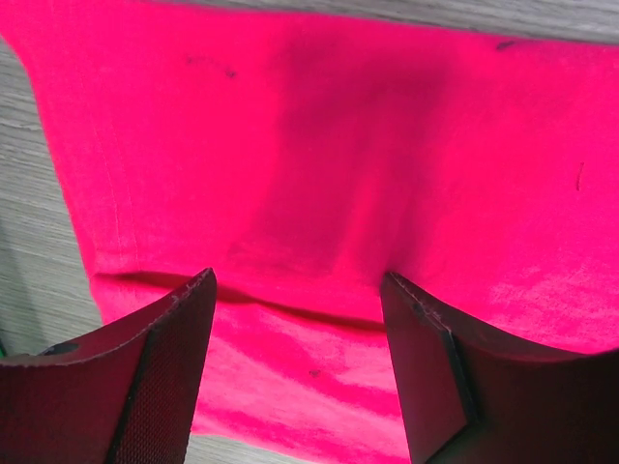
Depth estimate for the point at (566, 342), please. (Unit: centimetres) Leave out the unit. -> 14.8
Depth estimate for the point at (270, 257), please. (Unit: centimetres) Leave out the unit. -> 15.3
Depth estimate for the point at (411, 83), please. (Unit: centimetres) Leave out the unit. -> 11.3
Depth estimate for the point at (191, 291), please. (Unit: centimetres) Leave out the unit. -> 12.2
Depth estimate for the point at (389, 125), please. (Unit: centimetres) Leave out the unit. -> 12.1
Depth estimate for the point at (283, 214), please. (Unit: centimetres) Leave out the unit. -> 14.2
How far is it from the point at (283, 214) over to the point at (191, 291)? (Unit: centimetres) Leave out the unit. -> 4.4
